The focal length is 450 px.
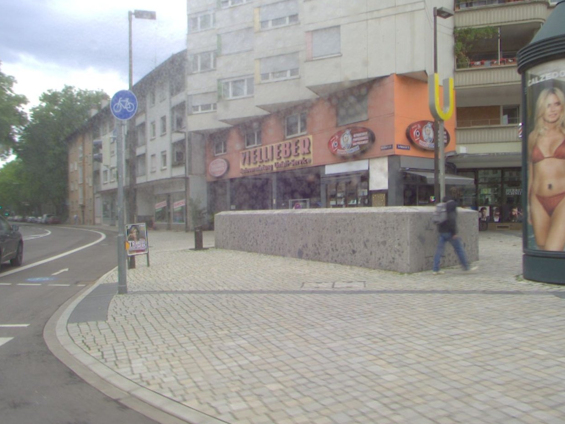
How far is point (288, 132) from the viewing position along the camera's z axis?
26733 millimetres

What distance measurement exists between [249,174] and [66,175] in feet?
180

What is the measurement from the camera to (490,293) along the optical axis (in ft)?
25.8

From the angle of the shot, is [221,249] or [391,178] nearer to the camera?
[221,249]

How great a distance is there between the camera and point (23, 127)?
7435cm

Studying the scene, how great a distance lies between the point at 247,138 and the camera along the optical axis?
99.5 feet

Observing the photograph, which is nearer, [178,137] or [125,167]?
[178,137]

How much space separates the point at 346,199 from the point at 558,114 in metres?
13.8

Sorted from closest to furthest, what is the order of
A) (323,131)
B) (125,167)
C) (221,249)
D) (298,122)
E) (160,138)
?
(221,249)
(323,131)
(298,122)
(160,138)
(125,167)

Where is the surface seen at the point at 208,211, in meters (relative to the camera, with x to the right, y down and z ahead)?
(-5.46, -0.02, 33.07)

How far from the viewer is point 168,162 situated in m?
36.8

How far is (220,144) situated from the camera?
1312 inches

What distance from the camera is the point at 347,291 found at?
8.38 metres

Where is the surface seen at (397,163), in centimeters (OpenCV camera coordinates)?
(499, -203, 1960)

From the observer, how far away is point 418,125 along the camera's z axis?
20.1m

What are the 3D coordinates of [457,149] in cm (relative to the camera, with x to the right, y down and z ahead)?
(849, -290, 2199)

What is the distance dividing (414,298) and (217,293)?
3.63m

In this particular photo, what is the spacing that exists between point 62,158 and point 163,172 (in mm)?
49972

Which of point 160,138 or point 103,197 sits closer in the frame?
point 160,138

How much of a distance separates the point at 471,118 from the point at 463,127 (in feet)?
9.03

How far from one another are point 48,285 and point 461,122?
841 inches

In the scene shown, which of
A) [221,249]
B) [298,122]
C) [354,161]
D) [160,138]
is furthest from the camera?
[160,138]

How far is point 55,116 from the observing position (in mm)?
71311
